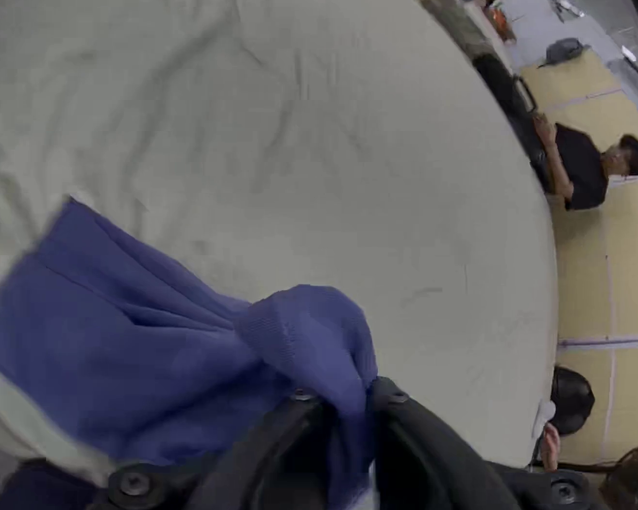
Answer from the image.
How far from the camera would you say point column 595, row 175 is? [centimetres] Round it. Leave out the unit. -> 85
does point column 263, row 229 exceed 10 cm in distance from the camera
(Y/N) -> Y
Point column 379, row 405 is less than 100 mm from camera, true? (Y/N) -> Y
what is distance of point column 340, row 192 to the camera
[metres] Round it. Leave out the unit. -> 0.27
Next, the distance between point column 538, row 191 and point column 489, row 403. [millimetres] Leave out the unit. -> 900
